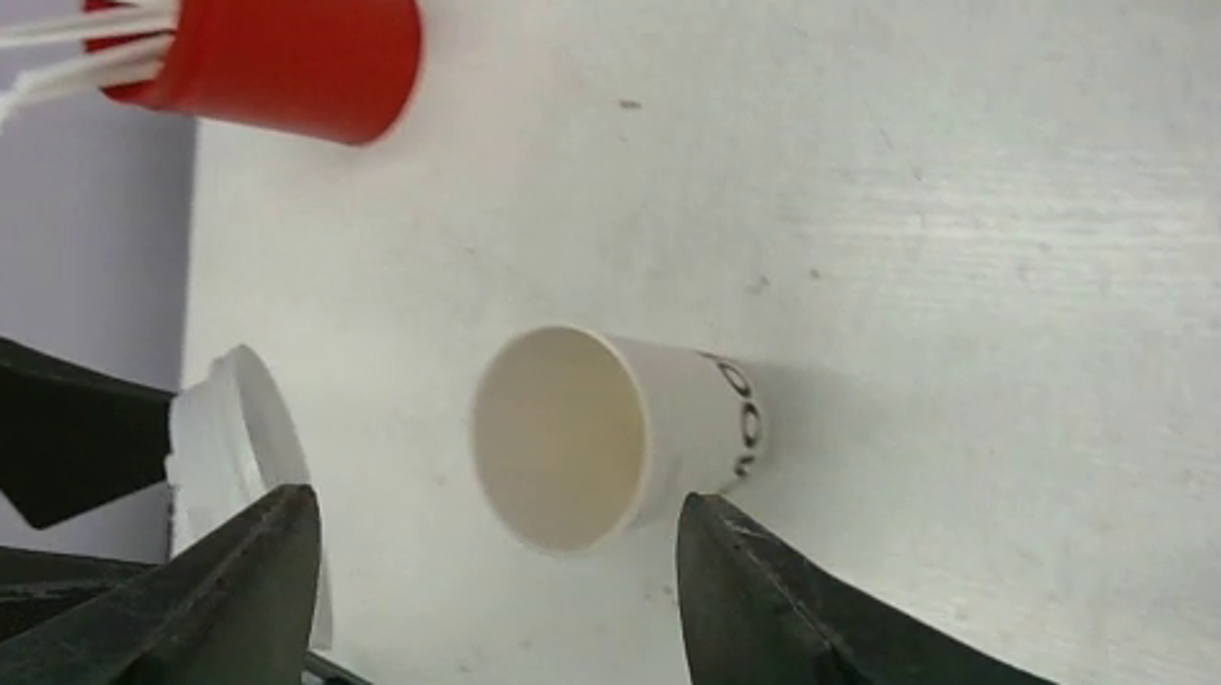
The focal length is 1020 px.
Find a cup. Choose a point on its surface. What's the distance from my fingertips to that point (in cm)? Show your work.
Where the fingertips would meet: pixel (492, 513), depth ≈ 14.9 cm
Cup: pixel (601, 428), depth ≈ 40.2 cm
Ahead = object depth − fingertip depth = 40.2 − 14.9 = 25.3 cm
Right of the fingertips ≈ 3.8 cm
Down from the fingertips ≈ -0.2 cm
Total distance = √(ahead² + right² + down²) = √(25.3² + 3.8² + (-0.2)²) = 25.6 cm
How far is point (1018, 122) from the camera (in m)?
0.369
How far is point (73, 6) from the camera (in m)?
0.724
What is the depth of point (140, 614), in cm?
9.4
